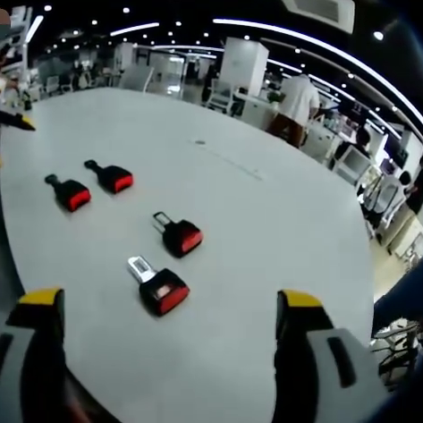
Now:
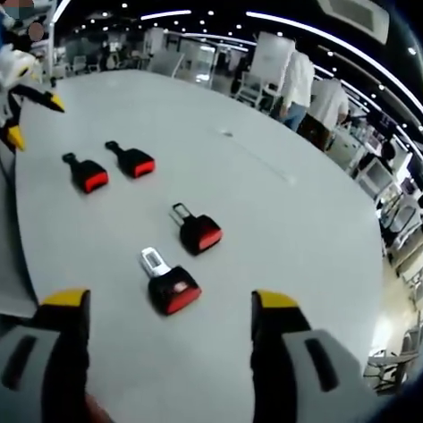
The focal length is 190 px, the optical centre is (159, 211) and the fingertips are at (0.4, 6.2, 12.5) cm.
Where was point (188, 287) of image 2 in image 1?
[176, 287]
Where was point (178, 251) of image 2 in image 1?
[163, 256]
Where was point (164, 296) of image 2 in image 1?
[155, 298]
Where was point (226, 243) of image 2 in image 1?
[208, 244]
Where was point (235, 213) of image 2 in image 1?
[215, 215]
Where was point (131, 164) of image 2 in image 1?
[111, 180]
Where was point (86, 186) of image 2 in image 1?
[70, 205]
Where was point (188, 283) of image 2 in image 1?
[175, 284]
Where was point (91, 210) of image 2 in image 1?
[77, 227]
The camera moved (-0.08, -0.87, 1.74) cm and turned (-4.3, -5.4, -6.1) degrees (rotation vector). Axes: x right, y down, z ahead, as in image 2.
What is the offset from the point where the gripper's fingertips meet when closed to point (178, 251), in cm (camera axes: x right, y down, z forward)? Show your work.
Same point in image 1: (163, 256)
Lens distortion: small
Without the rotation = (163, 256) rotated by (4.3, 5.4, 6.1) degrees = (177, 243)
Shift in y = 243 - 251 = -8 px, too small to triangulate
Estimated depth: about 26.2 cm
Right of the camera: about 2.7 cm
Down from the camera: about 5.7 cm
From the fingertips = (right, down, depth) - fingertips = (2.7, 5.7, 26.2) - (0.4, 6.2, 12.5) = (2.3, -0.5, 13.7) cm
Would the fingertips close on that exact spot? no
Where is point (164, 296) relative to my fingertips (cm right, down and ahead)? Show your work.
Same point in image 1: (155, 298)
Lens distortion: small
Without the rotation = (155, 298) rotated by (4.3, 5.4, 6.1) degrees = (165, 281)
Shift in y = 281 - 296 = -15 px
Pixels from centre = 281 - 211 = 70 px
Depth = (focal length * move down - pixels from centre * move ahead) / shift = (190 * (-0.87) - 70 * 1.74) / (-15) = (-165.3 - 121.8) / (-15) = -287.1 / (-15) = 19.1 cm
Right of the camera: about 0.5 cm
Down from the camera: about 9.2 cm
From the fingertips = (right, down, depth) - fingertips = (0.5, 9.2, 19.1) - (0.4, 6.2, 12.5) = (0.1, 3.0, 6.6) cm
Would the fingertips close on that exact spot? no
